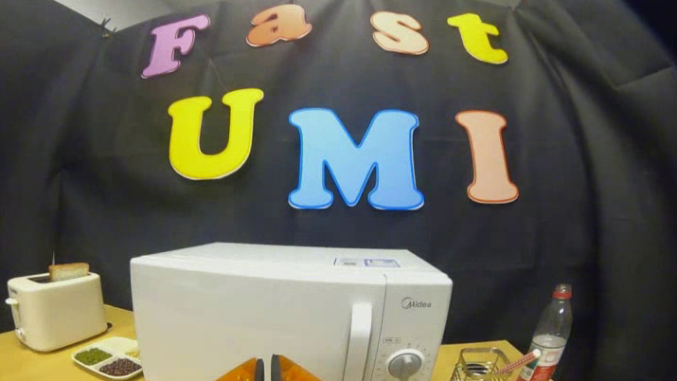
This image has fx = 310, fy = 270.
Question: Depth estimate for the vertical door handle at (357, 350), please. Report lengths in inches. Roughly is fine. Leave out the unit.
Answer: 11

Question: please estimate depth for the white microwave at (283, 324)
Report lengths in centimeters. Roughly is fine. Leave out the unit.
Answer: 29

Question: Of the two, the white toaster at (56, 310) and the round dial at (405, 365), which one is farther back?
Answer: white toaster

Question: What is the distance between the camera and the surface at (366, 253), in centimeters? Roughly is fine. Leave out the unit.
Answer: 51

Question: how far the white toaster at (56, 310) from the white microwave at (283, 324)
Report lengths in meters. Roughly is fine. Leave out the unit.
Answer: 0.48

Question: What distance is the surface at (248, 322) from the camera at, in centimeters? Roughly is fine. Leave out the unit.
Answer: 30

